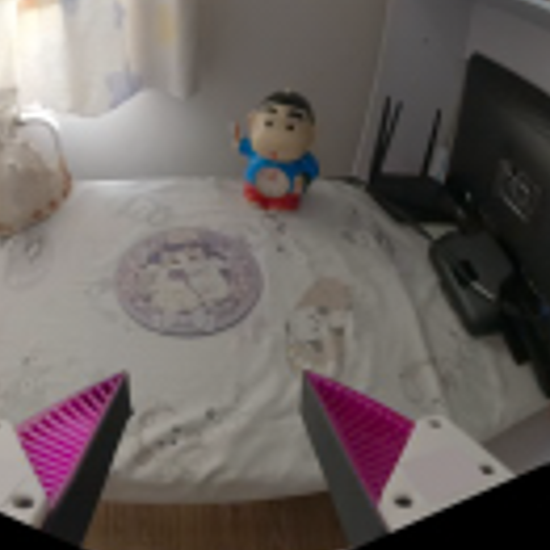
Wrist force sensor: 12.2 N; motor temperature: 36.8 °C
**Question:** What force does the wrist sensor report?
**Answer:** 12.2 N

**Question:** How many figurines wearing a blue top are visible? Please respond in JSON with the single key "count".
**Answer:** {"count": 1}

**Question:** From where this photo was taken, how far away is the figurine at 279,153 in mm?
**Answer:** 597mm

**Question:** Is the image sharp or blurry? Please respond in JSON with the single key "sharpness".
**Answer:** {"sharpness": "blurry"}

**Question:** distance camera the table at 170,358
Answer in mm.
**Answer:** 454mm

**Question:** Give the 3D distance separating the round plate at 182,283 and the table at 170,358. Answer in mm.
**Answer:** 132mm

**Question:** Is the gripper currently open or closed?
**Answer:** The gripper is open.

